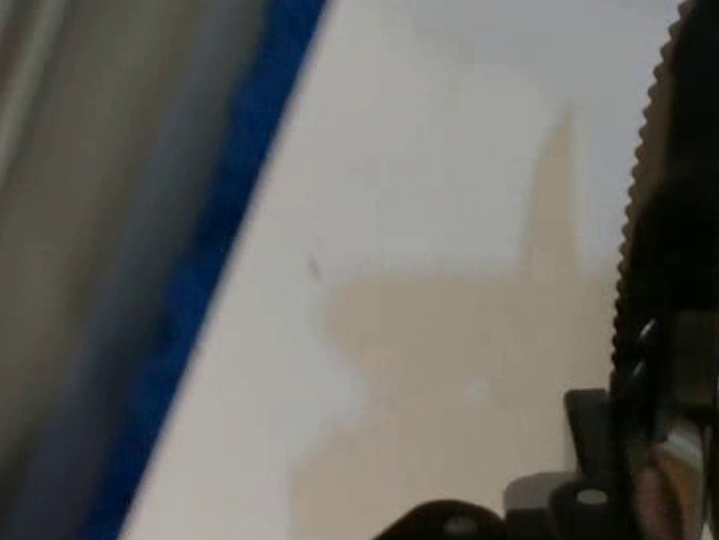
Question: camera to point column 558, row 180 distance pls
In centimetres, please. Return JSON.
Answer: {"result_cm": 34}

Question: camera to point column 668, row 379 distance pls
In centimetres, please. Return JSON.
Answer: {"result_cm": 17}

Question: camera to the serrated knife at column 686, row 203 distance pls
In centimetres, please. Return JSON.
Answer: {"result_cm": 16}

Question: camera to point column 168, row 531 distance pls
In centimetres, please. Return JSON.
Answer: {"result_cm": 38}

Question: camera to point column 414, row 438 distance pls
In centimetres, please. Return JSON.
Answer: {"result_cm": 35}

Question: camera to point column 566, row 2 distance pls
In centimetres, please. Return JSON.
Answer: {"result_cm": 33}

